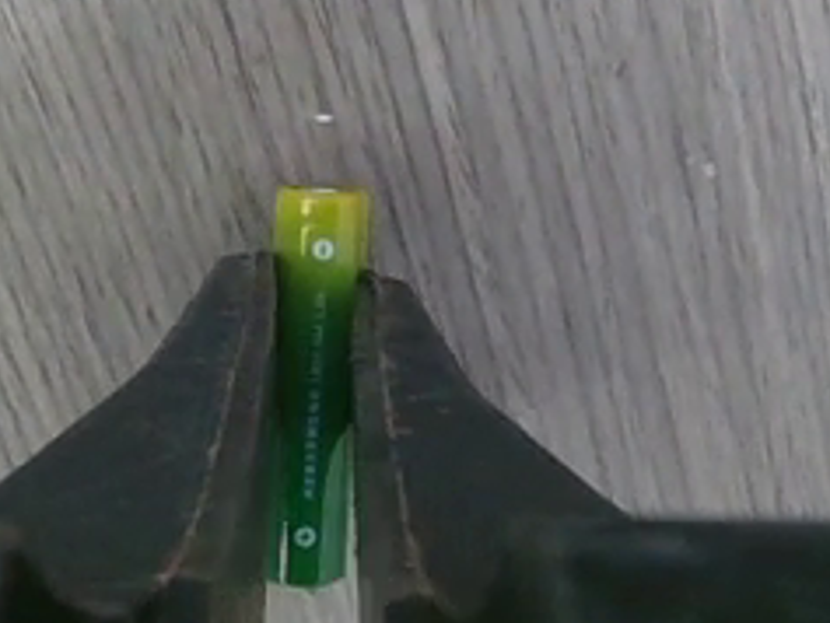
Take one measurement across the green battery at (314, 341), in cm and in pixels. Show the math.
Physical span ≈ 4.1 cm
Edge pixels: (298, 586), (324, 191)
Apparent span = √((324 - 298)² + (586 - 191)²) = 396 px
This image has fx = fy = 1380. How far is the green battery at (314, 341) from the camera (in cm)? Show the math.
Distance = focal length × physical span / apparent span = 1380 × 4.1 / 396 = 14.3 cm
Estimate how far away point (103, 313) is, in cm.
15.3
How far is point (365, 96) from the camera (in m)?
0.15
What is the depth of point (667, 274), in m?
0.17
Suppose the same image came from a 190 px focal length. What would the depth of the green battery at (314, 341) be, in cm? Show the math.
Distance = focal length × physical span / apparent span = 190 × 4.1 / 396 = 2.0 cm
